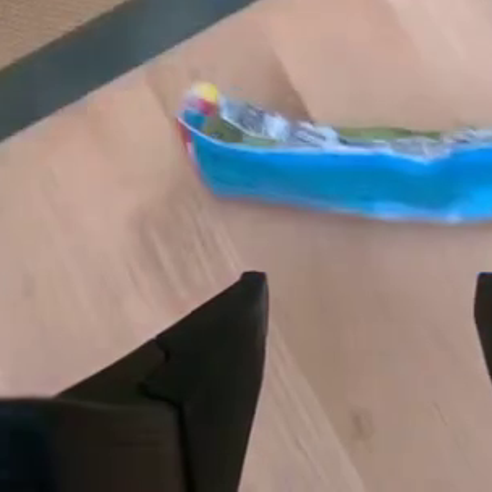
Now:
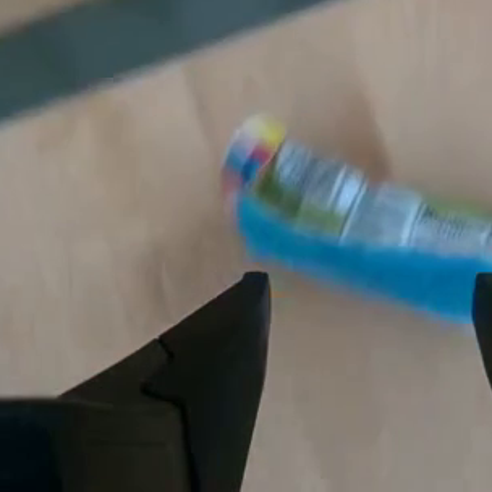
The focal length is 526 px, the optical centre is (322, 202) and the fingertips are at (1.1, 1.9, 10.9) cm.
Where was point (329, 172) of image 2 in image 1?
[259, 112]
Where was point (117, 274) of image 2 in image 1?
[114, 235]
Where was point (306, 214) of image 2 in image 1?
[247, 140]
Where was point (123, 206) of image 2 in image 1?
[112, 181]
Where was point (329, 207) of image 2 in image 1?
[263, 134]
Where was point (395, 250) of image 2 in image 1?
[316, 157]
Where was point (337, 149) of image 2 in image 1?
[265, 103]
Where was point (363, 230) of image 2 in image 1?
[291, 144]
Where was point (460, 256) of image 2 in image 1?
[366, 155]
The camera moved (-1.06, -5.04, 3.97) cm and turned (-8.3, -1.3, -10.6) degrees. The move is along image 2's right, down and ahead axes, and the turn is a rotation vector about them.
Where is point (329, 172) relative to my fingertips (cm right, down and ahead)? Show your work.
Match in image 1: (259, 112)
Lens distortion: small
With the camera's turn undone = (259, 112) rotated by (8.3, 1.3, 10.6) degrees = (294, 22)
Shift in y = 22 - 172 = -150 px
Pixels from centre = 22 - 202 = -180 px
Depth = (focal length × move down - pixels from centre × move ahead) / shift = (526 × (-5.04) - (-180) × 3.97) / (-150) = (-2651.04 - (-714.6)) / (-150) = -1936.44 / (-150) = 12.9 cm
Right of the camera = (x - centre x) × depth / focal length = (329 - 322) × 12.9 / 526 = 0.2 cm
Down from the camera = (y - centre y) × depth / focal length = (172 - 202) × 12.9 / 526 = -0.7 cm
Offset = (right, down, depth) - fingertips = (0.2, -0.7, 12.9) - (1.1, 1.9, 10.9) = (-0.9, -2.6, 2.0) cm
Would the fingertips close on that exact spot? no
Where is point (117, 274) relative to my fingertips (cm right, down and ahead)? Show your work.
Match in image 1: (114, 235)
Lens distortion: small
With the camera's turn undone = (114, 235) rotated by (8.3, 1.3, 10.6) degrees = (131, 121)
Shift in y = 121 - 274 = -153 px
Pixels from centre = 121 - 202 = -81 px
Depth = (focal length × move down - pixels from centre × move ahead) / shift = (526 × (-5.04) - (-81) × 3.97) / (-153) = (-2651.04 - (-321.57)) / (-153) = -2329.47 / (-153) = 15.2 cm
Right of the camera = (x - centre x) × depth / focal length = (117 - 322) × 15.2 / 526 = -5.9 cm
Down from the camera = (y - centre y) × depth / focal length = (274 - 202) × 15.2 / 526 = 2.1 cm
Offset = (right, down, depth) - fingertips = (-5.9, 2.1, 15.2) - (1.1, 1.9, 10.9) = (-7.0, 0.2, 4.3) cm
Would the fingertips close on that exact spot? no
